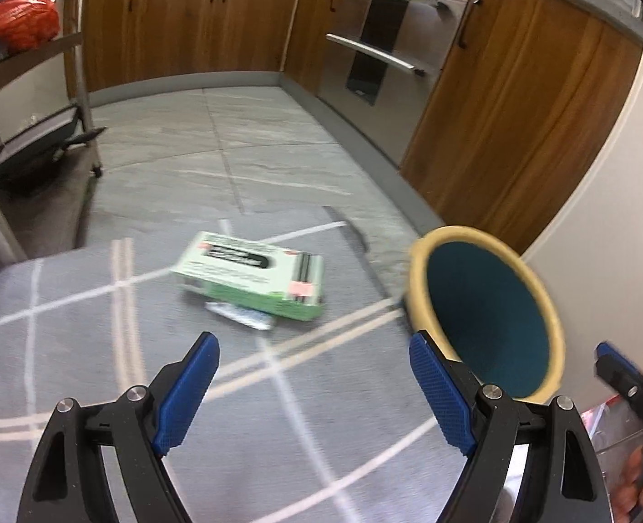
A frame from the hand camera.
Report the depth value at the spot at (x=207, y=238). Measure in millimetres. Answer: 263 millimetres
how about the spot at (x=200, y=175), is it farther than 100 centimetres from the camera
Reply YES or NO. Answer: NO
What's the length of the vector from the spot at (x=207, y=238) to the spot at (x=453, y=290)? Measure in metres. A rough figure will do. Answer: 0.37 metres
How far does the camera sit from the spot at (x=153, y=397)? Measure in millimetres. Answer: 65 millimetres
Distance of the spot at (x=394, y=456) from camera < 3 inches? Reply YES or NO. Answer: NO
